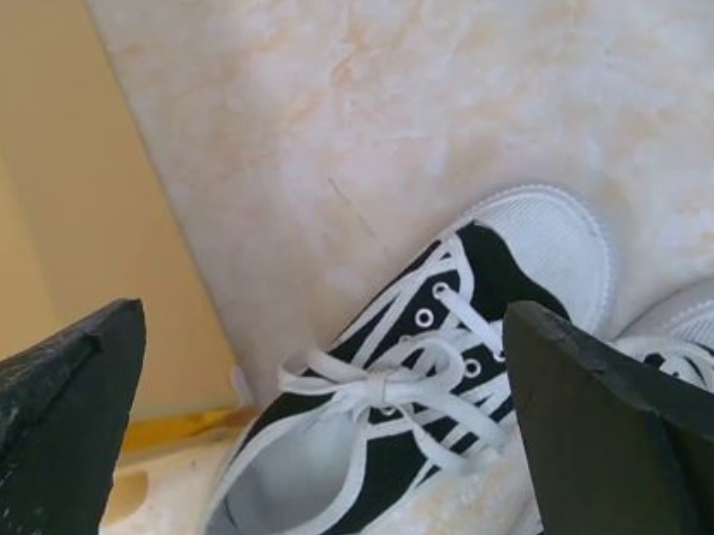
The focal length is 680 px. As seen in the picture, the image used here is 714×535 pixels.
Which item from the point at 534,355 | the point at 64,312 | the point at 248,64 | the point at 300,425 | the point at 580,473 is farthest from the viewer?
the point at 248,64

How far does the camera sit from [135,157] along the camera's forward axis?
395mm

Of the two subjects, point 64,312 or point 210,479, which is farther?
point 210,479

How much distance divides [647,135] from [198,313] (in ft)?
0.856

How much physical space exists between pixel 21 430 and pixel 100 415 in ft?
0.103

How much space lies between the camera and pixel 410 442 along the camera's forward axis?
0.306 meters

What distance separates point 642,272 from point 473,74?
0.143 meters

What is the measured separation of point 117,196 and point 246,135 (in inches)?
3.77

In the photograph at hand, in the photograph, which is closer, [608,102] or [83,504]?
[83,504]

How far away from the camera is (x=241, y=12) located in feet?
1.389

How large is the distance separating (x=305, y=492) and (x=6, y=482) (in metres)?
0.253

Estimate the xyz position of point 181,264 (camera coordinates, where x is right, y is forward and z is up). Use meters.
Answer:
(-0.100, 0.384, 0.002)

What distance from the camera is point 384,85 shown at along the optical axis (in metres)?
0.395

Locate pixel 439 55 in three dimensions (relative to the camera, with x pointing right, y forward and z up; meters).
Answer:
(0.048, 0.390, 0.124)

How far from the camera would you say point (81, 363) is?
0.114 m

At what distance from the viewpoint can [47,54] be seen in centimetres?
34.2

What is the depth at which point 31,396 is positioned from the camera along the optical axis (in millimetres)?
95

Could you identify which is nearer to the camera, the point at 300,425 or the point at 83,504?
the point at 83,504

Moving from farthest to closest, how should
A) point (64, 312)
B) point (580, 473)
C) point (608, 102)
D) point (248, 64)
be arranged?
point (248, 64) > point (608, 102) > point (64, 312) > point (580, 473)

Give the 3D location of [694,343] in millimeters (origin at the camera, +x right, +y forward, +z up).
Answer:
(152, 309, -34)

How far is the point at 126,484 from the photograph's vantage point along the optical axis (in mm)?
380

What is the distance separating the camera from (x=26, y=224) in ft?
0.833

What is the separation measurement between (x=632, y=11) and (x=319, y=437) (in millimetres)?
286
